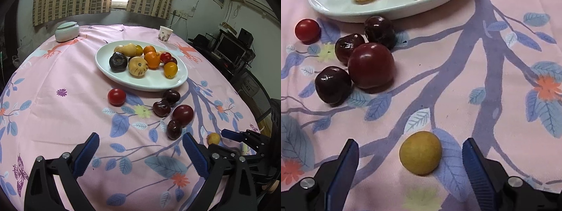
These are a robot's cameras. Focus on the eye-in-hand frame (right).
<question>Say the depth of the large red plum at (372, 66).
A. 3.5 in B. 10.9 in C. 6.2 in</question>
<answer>C</answer>
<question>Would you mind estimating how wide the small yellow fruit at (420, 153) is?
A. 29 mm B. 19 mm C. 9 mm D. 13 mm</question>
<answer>A</answer>
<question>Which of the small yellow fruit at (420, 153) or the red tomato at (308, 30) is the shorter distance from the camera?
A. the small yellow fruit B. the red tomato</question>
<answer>A</answer>
